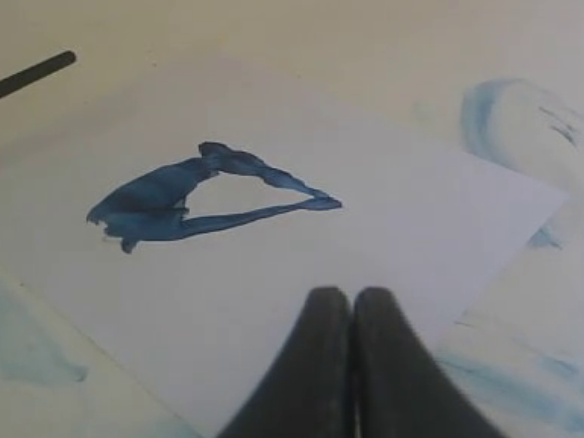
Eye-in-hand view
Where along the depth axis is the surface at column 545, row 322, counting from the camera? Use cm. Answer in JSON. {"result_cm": 32.3}
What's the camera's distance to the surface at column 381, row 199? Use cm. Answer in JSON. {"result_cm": 39.7}
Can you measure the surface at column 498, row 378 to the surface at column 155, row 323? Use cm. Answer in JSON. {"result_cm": 15.2}
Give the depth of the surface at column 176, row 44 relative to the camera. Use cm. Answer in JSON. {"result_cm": 56.5}
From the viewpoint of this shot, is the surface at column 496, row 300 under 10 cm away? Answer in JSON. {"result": false}
